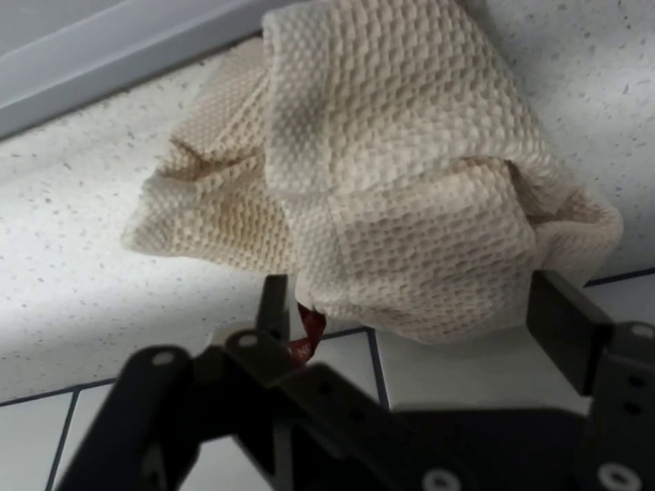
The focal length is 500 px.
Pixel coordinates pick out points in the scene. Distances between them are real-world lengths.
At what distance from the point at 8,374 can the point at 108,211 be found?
0.545ft

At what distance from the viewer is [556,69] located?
0.673 ft

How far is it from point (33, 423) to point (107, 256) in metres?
0.157

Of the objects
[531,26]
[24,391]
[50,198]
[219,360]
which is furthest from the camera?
[24,391]

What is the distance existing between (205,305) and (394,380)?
0.119m

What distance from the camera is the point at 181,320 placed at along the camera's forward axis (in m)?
0.298

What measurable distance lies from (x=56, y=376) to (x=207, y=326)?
0.374ft

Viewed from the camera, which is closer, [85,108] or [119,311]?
[85,108]

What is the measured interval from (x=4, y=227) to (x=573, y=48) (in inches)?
10.44

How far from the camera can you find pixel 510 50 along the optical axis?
19.8 centimetres

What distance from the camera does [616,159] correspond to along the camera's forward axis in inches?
9.53

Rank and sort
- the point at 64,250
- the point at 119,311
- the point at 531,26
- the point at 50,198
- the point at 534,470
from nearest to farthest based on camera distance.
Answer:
the point at 534,470 < the point at 531,26 < the point at 50,198 < the point at 64,250 < the point at 119,311

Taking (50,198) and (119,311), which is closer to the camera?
(50,198)

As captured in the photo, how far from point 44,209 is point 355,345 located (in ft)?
0.621

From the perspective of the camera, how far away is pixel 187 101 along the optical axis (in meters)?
0.201

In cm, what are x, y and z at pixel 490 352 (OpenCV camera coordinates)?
(9.5, 6.2, 29.4)

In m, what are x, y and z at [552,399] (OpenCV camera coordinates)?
(0.120, 0.082, 0.271)

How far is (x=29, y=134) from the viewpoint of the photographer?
203 mm

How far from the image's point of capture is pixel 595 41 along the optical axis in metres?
0.198

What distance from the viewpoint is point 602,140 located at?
0.763 ft

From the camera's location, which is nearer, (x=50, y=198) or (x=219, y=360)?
(x=219, y=360)

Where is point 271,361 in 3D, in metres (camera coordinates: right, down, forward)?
(-0.012, 0.025, 0.106)

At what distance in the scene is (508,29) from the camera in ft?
0.629
